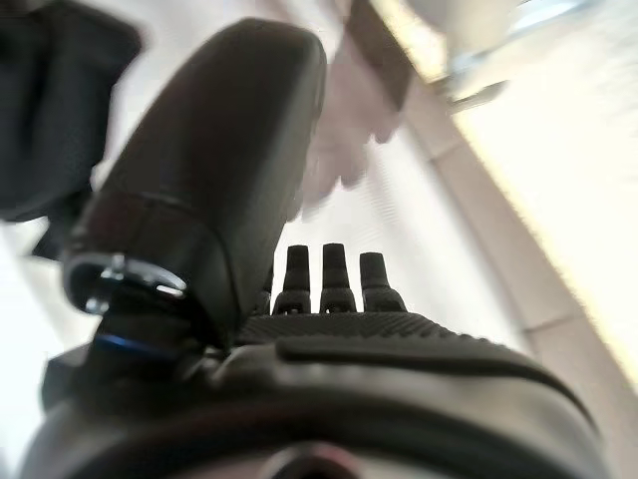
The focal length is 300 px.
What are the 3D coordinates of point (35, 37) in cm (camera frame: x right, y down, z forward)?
(-25.5, -19.7, 29.1)

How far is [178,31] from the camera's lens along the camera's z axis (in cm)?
34.4

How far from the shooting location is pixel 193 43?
1.128ft

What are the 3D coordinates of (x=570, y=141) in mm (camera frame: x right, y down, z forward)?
(422, -147, 456)

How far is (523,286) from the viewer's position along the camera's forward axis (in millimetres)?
433

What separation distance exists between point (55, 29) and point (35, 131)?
0.106 metres

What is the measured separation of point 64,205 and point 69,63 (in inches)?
5.91

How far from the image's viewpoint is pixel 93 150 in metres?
0.321

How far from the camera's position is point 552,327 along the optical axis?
0.426 m

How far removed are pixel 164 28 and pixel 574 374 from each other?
69.9cm

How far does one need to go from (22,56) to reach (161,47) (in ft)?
0.433

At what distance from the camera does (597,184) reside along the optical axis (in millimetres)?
448

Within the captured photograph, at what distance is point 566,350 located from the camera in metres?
0.421

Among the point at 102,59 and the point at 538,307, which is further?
the point at 538,307

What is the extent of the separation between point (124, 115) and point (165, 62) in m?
0.076

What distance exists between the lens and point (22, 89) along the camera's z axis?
0.288 meters

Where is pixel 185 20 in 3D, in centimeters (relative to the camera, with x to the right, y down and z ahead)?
(-12.5, -24.9, 34.6)

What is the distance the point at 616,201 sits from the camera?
440mm

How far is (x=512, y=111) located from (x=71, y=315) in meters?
0.756
